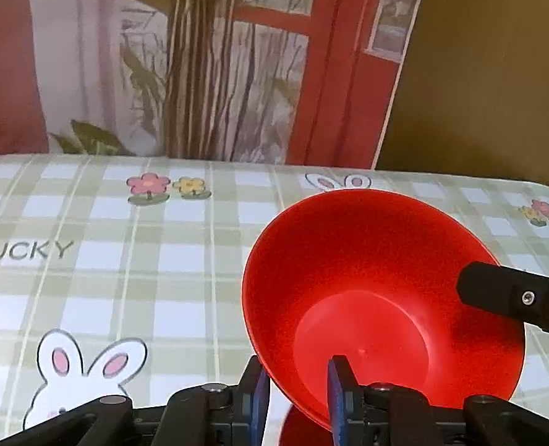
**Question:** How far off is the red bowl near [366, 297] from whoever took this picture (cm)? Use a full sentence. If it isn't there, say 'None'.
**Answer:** The distance between the lens and the red bowl near [366, 297] is 21.0 cm.

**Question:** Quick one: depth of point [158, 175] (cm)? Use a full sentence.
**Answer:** Measured from the camera, point [158, 175] is 42.8 cm away.

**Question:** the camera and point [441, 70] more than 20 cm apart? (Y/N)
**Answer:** Y

